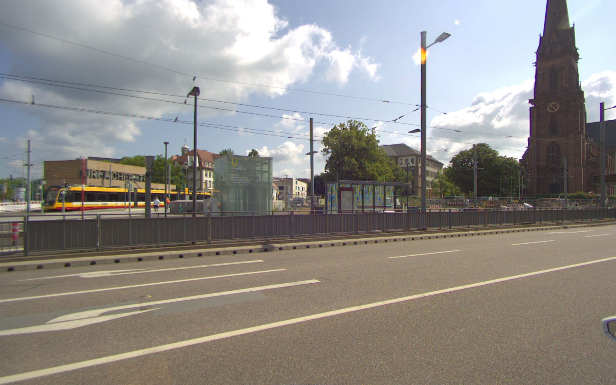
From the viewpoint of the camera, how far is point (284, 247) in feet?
33.4

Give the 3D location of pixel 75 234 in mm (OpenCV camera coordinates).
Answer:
(-6007, 960, 8084)

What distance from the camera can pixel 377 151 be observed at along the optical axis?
3124 inches

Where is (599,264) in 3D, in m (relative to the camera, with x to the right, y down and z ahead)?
(6.56, 1.52, 7.17)

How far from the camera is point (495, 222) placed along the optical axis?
58.3 ft

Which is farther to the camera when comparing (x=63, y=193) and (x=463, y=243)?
(x=63, y=193)

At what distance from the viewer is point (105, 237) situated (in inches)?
331

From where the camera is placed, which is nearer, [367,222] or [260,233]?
[260,233]

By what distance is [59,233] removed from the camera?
7.93 metres

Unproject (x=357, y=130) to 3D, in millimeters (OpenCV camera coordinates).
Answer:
(11707, -15259, 78218)

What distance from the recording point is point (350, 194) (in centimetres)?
2550

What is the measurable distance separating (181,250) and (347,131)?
70.6 metres

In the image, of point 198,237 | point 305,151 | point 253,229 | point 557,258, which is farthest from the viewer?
point 305,151

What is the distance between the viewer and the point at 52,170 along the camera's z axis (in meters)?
52.8

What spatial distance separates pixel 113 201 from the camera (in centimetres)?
4861

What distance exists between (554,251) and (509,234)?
5524mm

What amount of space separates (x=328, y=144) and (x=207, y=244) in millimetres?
69417

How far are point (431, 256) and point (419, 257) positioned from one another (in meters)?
0.37

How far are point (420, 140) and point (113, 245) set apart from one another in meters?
12.7

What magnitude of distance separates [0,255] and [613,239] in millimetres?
19330

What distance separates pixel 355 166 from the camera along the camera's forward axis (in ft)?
244

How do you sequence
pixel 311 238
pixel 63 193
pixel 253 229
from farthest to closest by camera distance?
pixel 63 193
pixel 311 238
pixel 253 229

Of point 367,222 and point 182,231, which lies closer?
point 182,231
